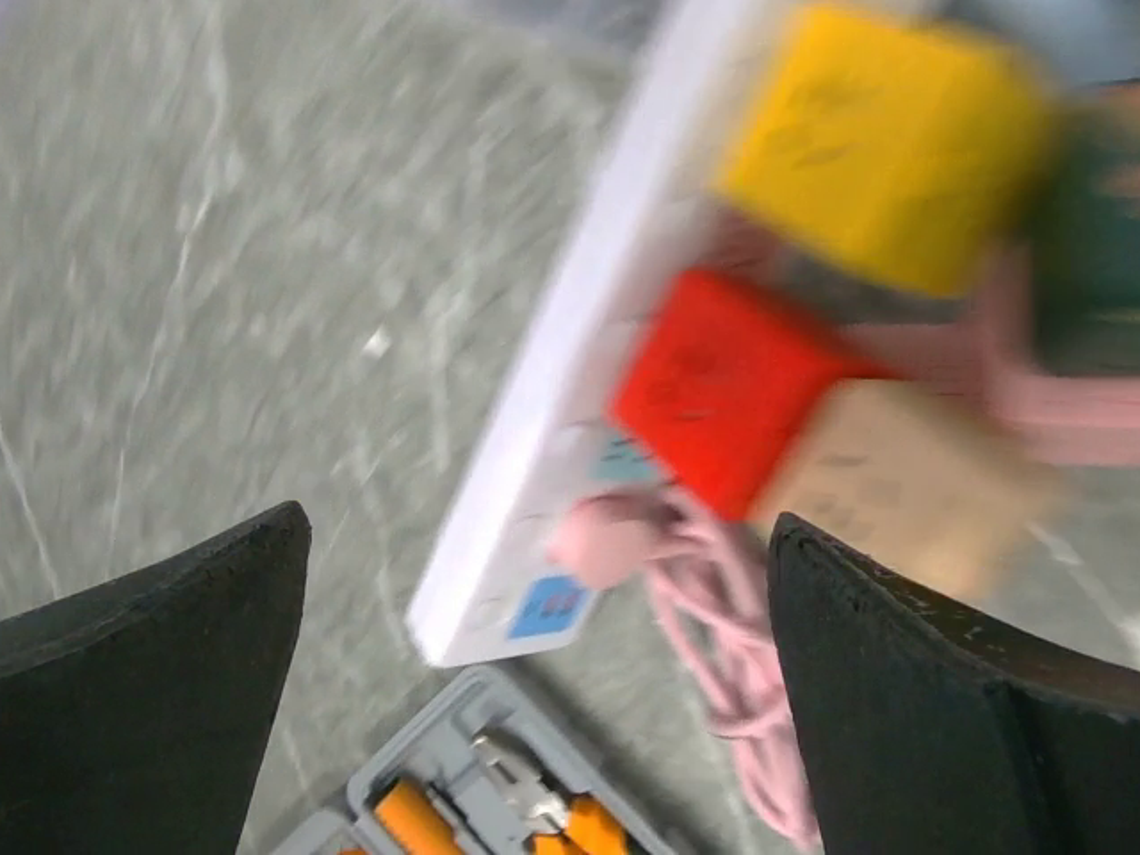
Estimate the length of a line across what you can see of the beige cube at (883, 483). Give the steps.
True size ≈ 6.1 cm
Edges: (800, 434), (1004, 556)
Size in the image = √((1004 - 800)² + (556 - 434)²) = 238 px
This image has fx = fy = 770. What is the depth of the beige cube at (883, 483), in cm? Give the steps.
Depth = focal length · true size / size in the image = 770 · 6.1 / 238 = 19.7 cm
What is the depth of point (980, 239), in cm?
21.1
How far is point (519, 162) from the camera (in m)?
0.345
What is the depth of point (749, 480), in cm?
23.0
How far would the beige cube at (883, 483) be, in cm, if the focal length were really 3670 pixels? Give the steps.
Depth = focal length · true size / size in the image = 3670 · 6.1 / 238 = 94.1 cm
